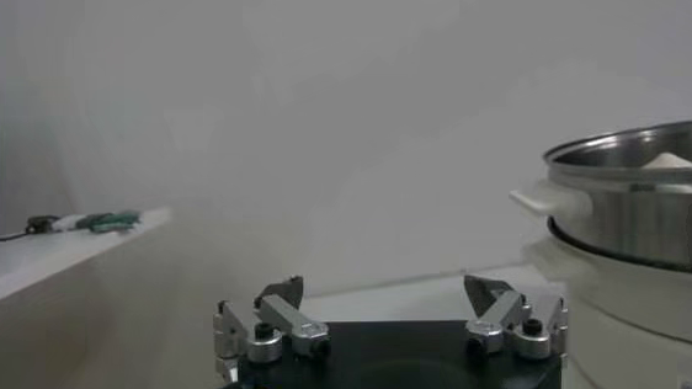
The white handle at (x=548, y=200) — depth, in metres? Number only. 0.344
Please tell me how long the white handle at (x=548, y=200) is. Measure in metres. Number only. 0.074
